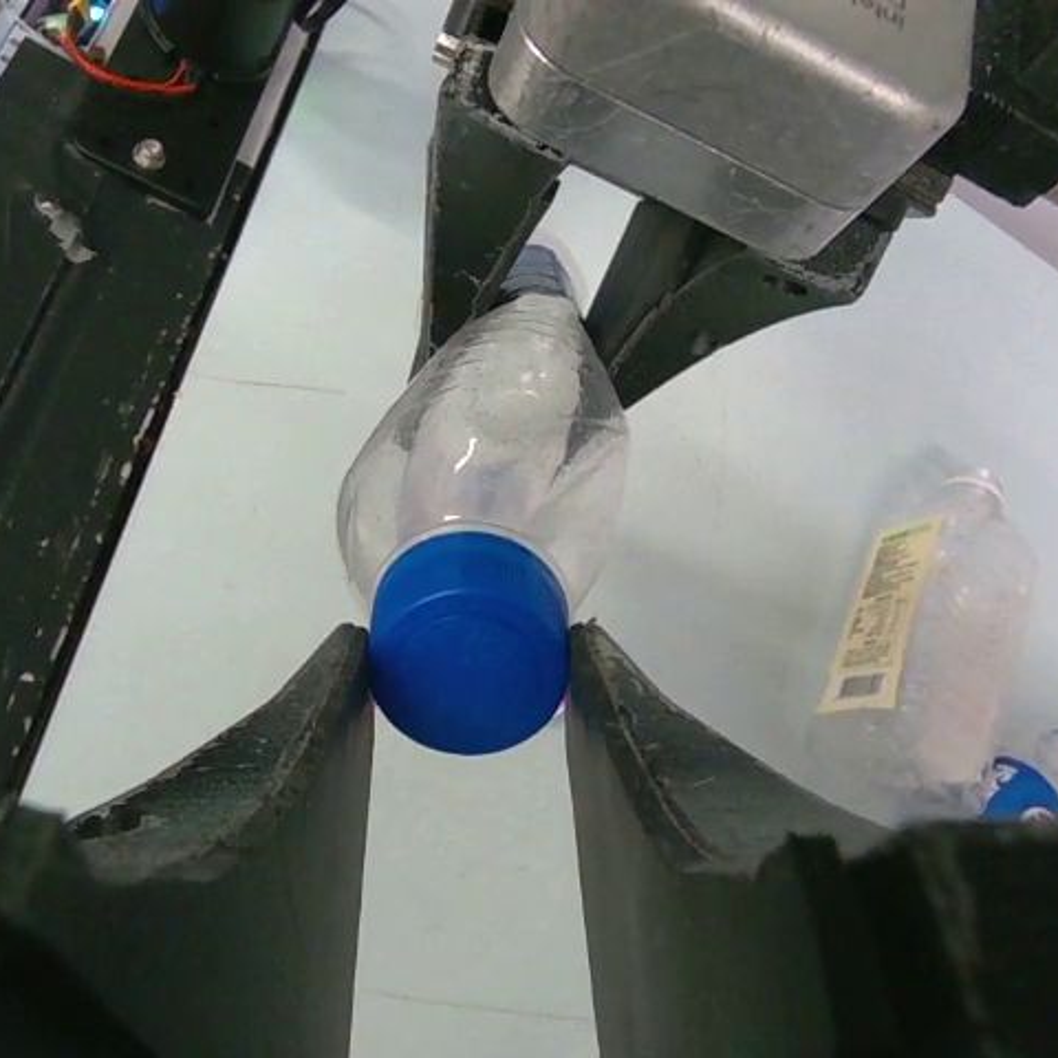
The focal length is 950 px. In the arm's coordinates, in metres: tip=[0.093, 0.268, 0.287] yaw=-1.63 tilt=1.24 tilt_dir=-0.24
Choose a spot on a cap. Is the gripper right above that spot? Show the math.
Cap: pixel (468, 642)
Where the gripper would land: (468, 644)
Error right in the picture: about -0.008 m
Error up in the picture: about -0.003 m
Picture right, in the arm's axes = (cos(yaw), sin(yaw)) = (cos(-1.63), sin(-1.63)) = (-0.059, -0.998)
Picture up, in the arm's axes = (-sin(yaw), cos(yaw)) = (0.998, -0.059)
Move = error right * picture right + error up * picture up = -0.008 * (-0.059, -0.998) + (-0.003) * (0.998, -0.059) = (-0.003, 0.008) m
Goal = tip + move = (0.093, 0.268) + (-0.003, 0.008) = (0.090, 0.276) m
Length of the move = sqrt((-0.003)^2 + 0.008^2) = 0.009 m
Lined up (within 0.02 m)? 0.009 < 0.02, so yes
